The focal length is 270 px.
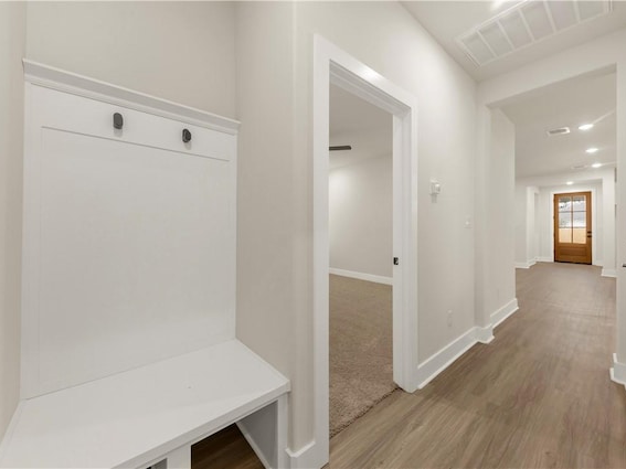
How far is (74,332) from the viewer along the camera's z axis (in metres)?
1.17

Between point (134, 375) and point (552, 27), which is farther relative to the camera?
point (552, 27)

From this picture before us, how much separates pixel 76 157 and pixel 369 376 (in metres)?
2.28

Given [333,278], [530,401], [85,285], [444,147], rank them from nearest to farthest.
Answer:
1. [85,285]
2. [530,401]
3. [444,147]
4. [333,278]

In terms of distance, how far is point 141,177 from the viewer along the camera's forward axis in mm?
1349

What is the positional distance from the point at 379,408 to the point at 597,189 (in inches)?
406

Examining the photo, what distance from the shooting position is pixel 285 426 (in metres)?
1.26

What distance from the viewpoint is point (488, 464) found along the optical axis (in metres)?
1.35

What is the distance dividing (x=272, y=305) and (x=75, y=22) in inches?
62.7

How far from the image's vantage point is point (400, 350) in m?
1.96

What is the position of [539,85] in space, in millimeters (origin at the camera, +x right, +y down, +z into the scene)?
(2007, -1328, 2453)

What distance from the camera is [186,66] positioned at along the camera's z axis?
1.51 m

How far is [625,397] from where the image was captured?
188 centimetres

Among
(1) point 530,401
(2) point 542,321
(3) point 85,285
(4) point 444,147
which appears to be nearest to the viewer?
(3) point 85,285

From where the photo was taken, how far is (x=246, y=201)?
1592mm

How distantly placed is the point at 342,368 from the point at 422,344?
655mm

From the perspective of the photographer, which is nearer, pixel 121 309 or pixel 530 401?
pixel 121 309

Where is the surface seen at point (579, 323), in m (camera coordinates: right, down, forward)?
(3.12, 1.05, 3.26)

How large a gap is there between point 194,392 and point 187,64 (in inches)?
67.8

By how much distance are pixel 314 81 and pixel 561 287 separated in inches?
247

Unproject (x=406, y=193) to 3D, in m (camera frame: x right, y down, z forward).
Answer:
(0.66, -0.29, 1.92)

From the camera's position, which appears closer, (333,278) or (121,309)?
(121,309)

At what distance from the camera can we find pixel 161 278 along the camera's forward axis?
142cm
